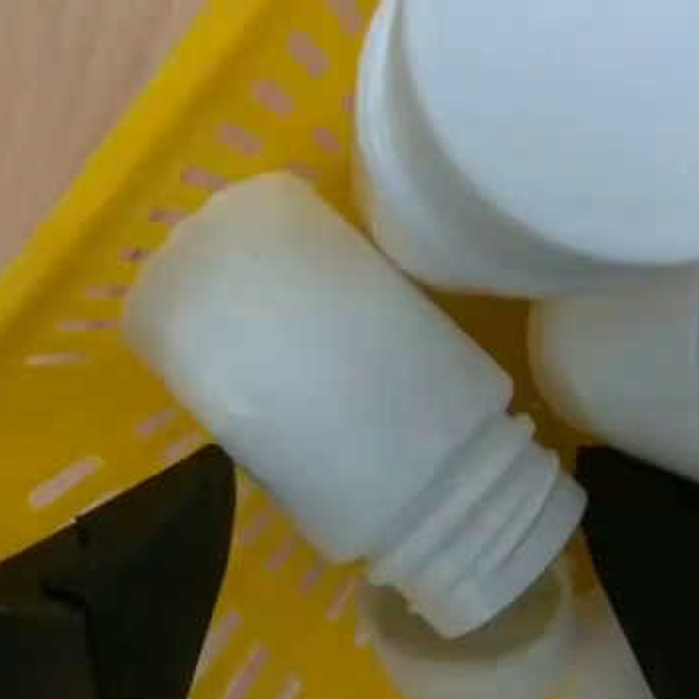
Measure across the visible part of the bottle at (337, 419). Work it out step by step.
Real size ≈ 3.5 cm
Opposite edges: (265, 487), (447, 319)
Apparent size = √((447 - 265)² + (487 - 319)²) = 248 px
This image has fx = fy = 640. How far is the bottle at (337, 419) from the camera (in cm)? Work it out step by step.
Distance from the camera = focal length · real size / apparent size = 640 · 3.5 / 248 = 9.0 cm
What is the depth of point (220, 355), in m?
0.087
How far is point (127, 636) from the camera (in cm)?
6.6
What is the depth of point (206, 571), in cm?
9.0
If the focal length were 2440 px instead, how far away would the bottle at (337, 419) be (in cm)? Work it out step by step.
Distance from the camera = focal length · real size / apparent size = 2440 · 3.5 / 248 = 34.4 cm
